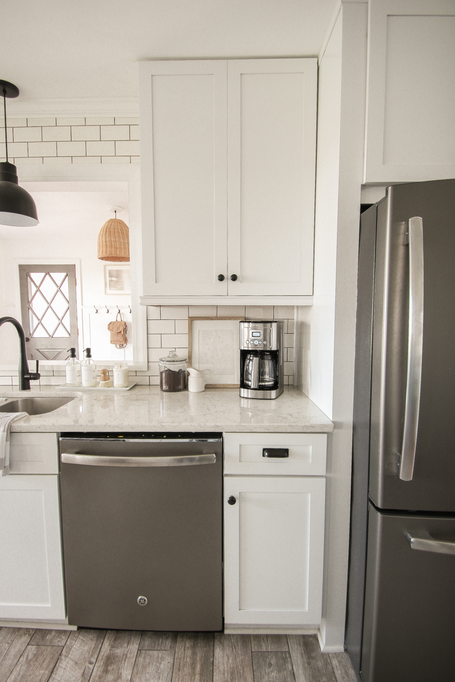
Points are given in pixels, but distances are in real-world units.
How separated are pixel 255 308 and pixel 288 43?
121 cm

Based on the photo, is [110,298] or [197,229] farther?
[110,298]

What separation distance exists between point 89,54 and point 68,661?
2567mm

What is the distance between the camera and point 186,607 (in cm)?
129

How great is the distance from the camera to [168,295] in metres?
1.55

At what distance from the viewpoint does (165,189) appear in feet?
4.93

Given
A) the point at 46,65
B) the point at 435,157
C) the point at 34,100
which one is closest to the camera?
the point at 435,157

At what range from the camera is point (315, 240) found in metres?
1.50

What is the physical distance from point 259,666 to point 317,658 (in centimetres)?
23

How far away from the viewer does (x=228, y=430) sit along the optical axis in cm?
125

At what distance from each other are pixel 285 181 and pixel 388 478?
1.30 metres

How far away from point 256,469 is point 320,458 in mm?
254

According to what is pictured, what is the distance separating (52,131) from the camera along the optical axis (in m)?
1.84

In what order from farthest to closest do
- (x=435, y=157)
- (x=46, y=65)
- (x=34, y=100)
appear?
(x=34, y=100), (x=46, y=65), (x=435, y=157)

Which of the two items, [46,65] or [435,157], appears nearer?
[435,157]

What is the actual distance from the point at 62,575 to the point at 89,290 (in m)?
1.39

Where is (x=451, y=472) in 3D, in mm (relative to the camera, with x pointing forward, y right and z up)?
(1026, 722, -425)

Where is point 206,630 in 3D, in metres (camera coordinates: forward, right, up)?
(1.30, -0.09, -1.18)

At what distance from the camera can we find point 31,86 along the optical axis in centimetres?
166

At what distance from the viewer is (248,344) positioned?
1.56 m

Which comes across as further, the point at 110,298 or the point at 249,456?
the point at 110,298

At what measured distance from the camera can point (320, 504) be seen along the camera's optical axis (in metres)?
1.26

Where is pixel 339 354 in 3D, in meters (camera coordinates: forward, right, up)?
(1.24, 0.44, -0.05)
